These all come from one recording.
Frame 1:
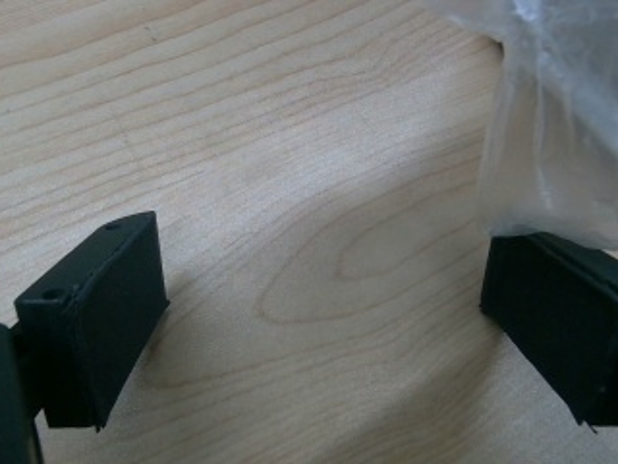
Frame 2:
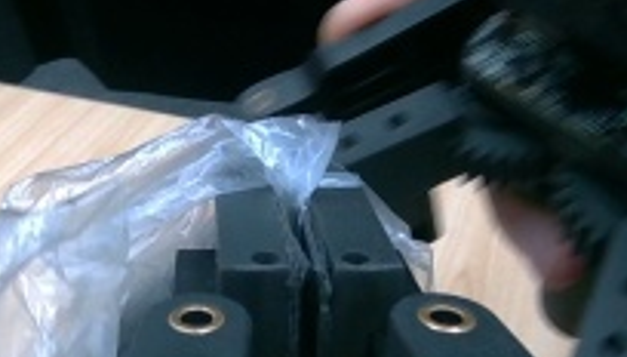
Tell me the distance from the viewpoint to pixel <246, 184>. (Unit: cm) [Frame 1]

Roughly 11.6 cm.

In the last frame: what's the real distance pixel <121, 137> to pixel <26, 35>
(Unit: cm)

It's about 106.6 cm.

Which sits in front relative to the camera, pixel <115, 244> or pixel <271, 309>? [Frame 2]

Pixel <271, 309> is closer.

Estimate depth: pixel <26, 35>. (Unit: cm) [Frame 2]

The depth is 144.1 cm.

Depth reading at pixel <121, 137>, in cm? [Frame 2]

That's 53.8 cm.

